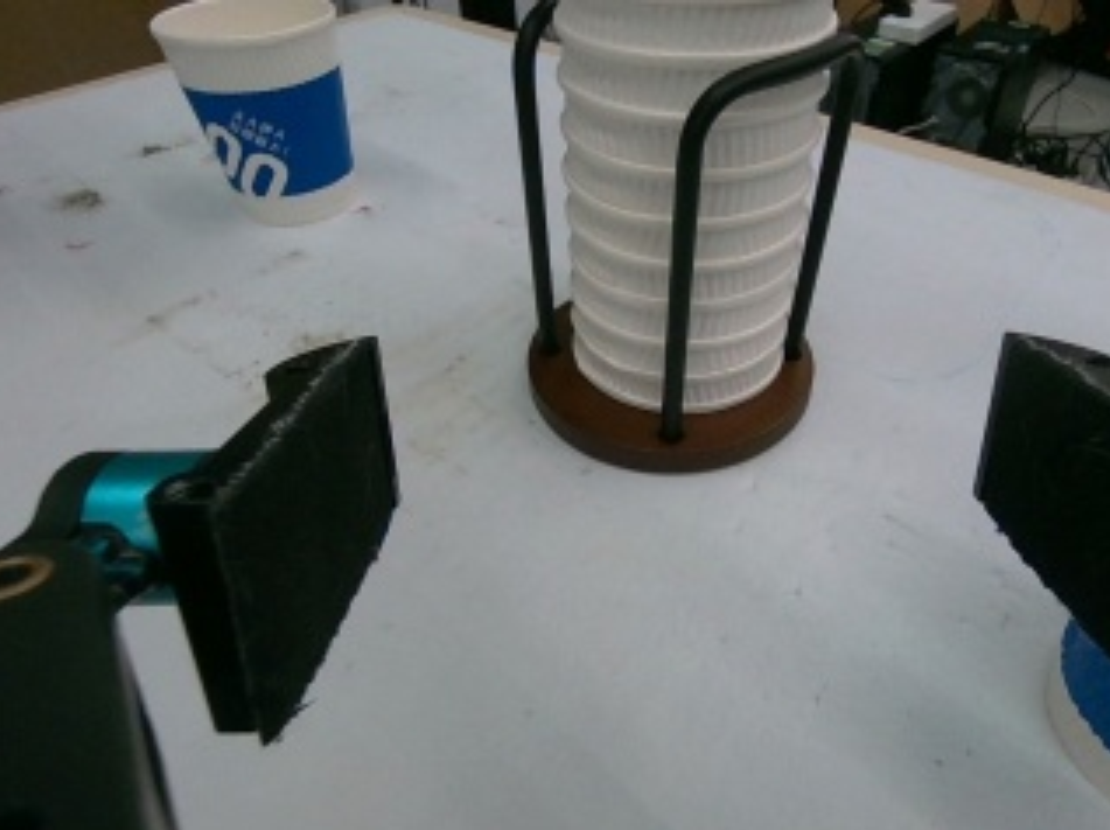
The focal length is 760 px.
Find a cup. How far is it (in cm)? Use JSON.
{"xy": [246, 47], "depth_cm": 32.0}
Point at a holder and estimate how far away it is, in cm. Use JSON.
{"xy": [639, 439], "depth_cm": 25.3}
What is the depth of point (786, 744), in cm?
18.9
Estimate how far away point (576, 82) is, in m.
0.207
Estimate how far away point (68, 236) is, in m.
0.380
